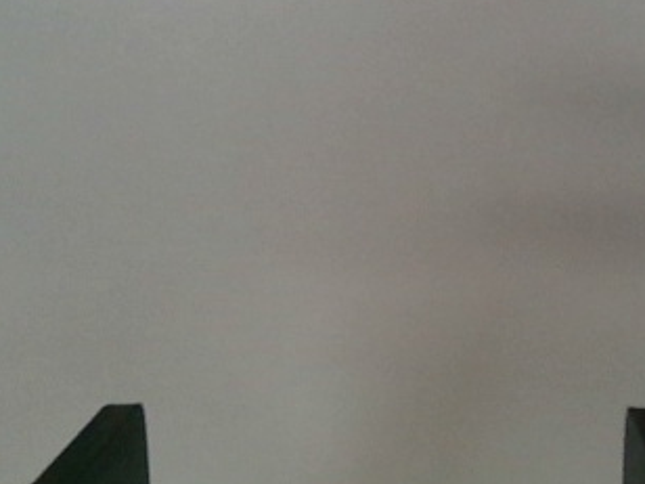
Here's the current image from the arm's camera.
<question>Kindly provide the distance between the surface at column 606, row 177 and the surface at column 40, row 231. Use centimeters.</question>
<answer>43.6 centimeters</answer>
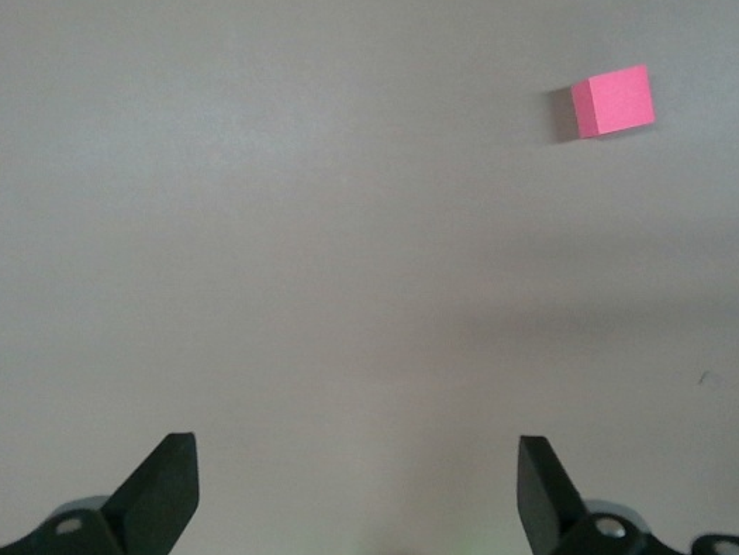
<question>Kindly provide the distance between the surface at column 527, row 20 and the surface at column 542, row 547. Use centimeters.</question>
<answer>59.1 centimeters</answer>
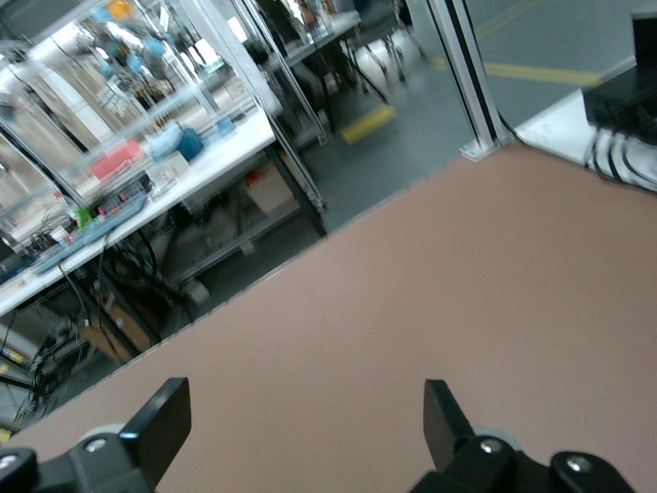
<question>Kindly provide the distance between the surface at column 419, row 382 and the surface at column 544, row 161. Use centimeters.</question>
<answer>38.5 centimeters</answer>
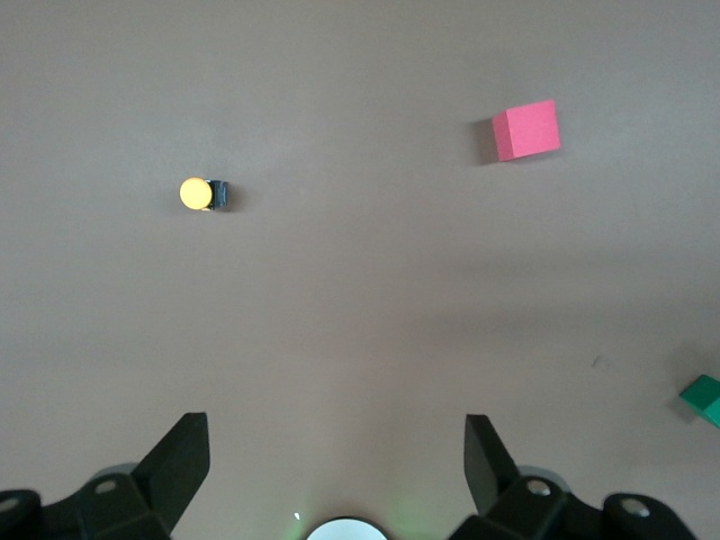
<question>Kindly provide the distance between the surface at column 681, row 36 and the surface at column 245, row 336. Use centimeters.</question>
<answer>72.0 centimeters</answer>
